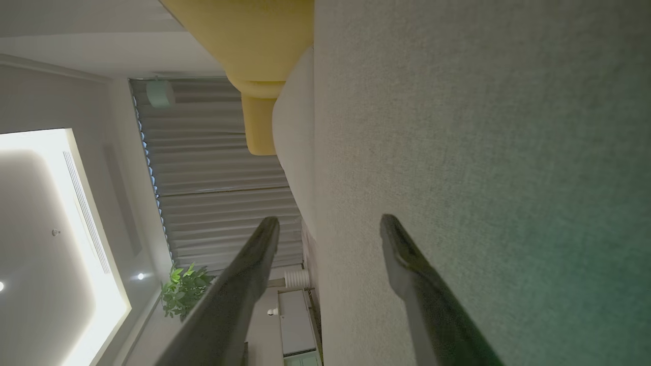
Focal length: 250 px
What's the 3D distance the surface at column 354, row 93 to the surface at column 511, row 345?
They're about 18.9 cm apart.
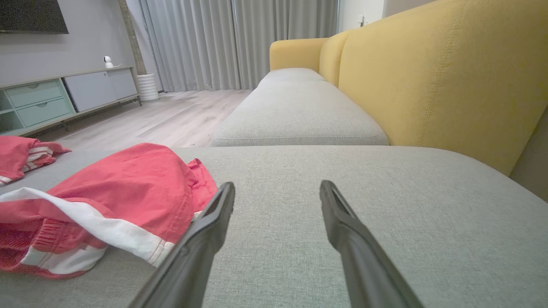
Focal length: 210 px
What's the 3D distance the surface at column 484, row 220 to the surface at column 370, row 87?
They're about 72.2 cm apart.
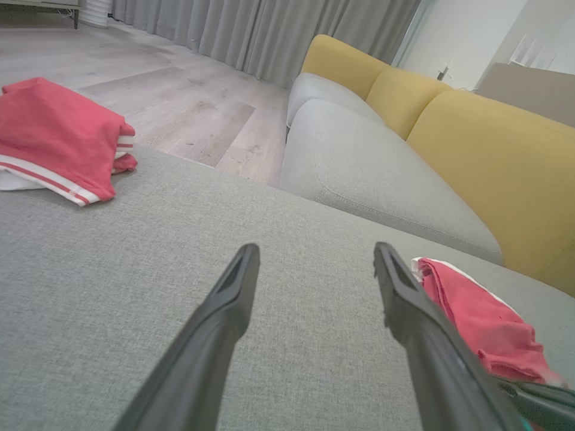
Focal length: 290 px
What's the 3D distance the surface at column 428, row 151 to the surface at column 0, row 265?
They're about 144.3 cm apart.
